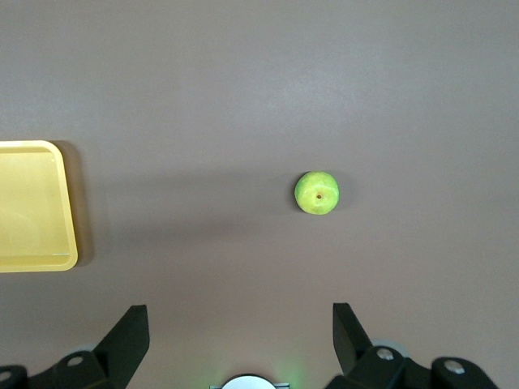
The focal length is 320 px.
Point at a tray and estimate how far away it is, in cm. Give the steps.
Location: (36, 206)
Opposite edges: (39, 140), (39, 271)
Size in the image = 271 − 140 = 131 px
Actual size ≈ 26.8 cm
Depth = focal length × actual size ÷ size in the image = 320 × 26.8 ÷ 131 = 65.5 cm
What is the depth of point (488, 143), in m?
0.607
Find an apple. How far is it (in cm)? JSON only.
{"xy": [317, 192], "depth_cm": 56.4}
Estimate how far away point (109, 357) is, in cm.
11.3
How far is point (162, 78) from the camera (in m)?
0.583
